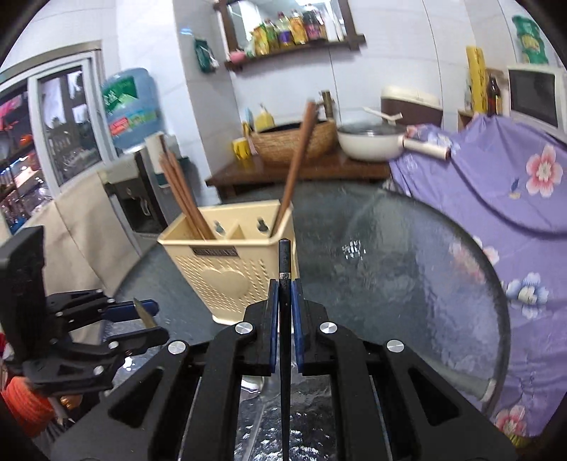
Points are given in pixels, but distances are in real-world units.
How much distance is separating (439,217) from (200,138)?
987 mm

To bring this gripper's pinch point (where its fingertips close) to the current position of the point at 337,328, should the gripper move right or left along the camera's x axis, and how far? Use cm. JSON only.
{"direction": "right", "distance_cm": 2.1}

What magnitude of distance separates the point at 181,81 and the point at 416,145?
1.013 meters

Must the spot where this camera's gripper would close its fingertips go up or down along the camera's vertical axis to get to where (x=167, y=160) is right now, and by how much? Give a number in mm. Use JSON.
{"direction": "up", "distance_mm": 123}

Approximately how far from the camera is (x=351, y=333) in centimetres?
7.5

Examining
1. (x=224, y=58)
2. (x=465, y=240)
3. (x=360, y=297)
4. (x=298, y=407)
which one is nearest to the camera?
(x=298, y=407)

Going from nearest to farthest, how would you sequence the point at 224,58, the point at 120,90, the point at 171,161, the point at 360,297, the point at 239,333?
the point at 239,333 → the point at 171,161 → the point at 360,297 → the point at 120,90 → the point at 224,58

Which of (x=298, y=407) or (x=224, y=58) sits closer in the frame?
(x=298, y=407)

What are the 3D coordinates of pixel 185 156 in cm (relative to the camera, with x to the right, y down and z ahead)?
(-48.5, -35.9, 96.0)

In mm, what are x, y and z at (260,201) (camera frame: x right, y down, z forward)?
(-66, -79, 628)

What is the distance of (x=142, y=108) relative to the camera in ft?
2.404

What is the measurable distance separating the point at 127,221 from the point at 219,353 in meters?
1.269

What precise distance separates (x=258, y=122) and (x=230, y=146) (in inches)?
8.26

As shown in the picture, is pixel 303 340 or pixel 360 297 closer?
pixel 303 340

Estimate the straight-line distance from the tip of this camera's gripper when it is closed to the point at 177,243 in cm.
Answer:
13.5

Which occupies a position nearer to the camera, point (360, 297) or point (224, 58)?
point (360, 297)

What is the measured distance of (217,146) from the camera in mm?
1036

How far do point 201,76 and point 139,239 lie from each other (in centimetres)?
93.7

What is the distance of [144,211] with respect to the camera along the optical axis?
0.931 m

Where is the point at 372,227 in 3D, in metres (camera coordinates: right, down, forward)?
(0.185, -0.004, 0.429)

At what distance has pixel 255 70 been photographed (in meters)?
1.003

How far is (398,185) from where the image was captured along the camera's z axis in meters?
0.670

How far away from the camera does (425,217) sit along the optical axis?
16.28 inches

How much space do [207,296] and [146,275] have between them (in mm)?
274

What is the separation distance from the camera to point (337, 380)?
55 millimetres

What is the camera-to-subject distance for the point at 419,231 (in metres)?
0.383

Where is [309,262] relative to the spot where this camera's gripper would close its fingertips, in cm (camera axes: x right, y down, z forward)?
(4.5, 2.3, 24.9)
